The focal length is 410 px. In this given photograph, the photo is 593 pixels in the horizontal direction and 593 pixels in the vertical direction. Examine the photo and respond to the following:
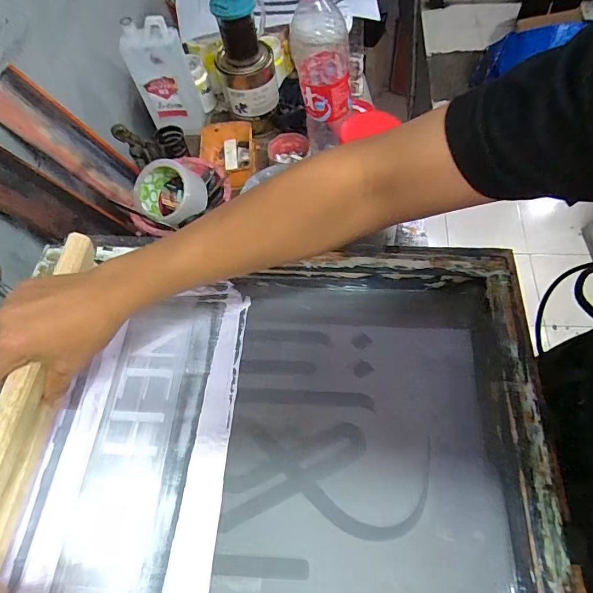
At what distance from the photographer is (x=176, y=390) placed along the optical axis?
46.2 centimetres

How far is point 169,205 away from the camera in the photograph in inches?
27.01

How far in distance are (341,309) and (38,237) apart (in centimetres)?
48.9

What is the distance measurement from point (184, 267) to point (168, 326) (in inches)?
6.91

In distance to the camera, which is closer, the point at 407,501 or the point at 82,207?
the point at 407,501

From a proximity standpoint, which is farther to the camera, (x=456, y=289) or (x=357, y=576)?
(x=456, y=289)

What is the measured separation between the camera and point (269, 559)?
0.379 meters

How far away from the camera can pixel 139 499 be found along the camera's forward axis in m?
0.410

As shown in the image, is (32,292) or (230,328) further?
(230,328)

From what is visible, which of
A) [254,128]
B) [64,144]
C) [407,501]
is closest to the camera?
[407,501]

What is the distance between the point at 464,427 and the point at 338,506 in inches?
5.79

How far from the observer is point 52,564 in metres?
0.392

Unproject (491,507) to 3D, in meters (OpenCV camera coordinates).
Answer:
(0.182, 0.197, 0.377)

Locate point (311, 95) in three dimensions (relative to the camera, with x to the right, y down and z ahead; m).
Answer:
(0.025, -0.312, 0.643)

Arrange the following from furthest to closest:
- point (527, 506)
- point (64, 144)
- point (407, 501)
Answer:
point (64, 144) > point (407, 501) > point (527, 506)

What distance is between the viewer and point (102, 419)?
1.476 ft

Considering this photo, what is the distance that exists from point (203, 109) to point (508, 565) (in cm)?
92.5

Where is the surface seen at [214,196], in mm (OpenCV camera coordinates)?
(-126, -156, 650)

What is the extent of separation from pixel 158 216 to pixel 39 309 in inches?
13.76

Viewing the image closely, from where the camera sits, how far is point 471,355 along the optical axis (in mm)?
434

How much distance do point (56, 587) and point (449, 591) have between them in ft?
1.149

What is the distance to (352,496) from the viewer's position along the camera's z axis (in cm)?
40.0

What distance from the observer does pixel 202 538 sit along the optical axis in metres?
0.391
